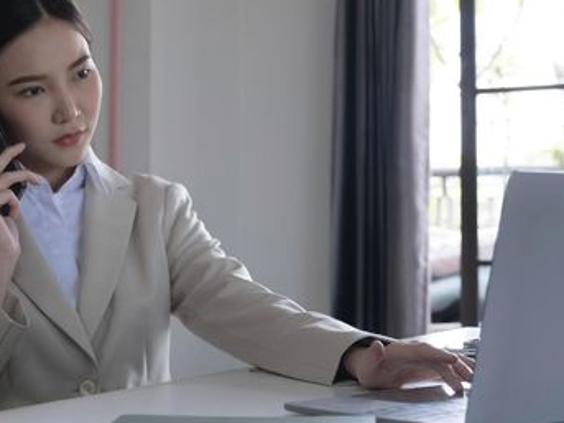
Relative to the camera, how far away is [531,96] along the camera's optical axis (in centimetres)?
425

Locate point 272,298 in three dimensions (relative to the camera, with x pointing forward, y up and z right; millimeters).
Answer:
(1854, -125, -14)

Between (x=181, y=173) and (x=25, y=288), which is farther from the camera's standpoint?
(x=181, y=173)

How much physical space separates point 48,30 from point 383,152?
2338 mm

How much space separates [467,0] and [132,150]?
122cm

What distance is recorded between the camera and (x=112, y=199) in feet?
6.55

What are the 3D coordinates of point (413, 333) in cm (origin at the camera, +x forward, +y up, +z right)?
(407, -39, 42)

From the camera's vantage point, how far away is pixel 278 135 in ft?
14.6

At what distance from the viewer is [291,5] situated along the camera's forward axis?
4426 mm

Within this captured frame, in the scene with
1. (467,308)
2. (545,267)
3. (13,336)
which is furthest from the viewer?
(467,308)

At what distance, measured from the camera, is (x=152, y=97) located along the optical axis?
4.25m

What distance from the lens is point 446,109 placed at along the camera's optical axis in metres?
4.41

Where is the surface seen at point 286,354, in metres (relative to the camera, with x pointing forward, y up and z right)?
(1.69, -0.19, 0.01)

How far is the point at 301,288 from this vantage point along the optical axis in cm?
440

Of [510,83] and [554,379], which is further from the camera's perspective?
[510,83]

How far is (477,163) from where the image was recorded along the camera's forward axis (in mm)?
4307

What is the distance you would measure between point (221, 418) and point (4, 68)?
94 cm

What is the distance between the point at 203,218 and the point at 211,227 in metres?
0.04

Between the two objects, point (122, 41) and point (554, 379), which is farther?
point (122, 41)

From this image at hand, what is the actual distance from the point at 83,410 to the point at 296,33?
3151 millimetres

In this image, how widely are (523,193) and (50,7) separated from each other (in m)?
1.06

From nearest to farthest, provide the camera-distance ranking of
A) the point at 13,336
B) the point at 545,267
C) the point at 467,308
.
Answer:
the point at 545,267
the point at 13,336
the point at 467,308

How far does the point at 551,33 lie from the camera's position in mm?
4211
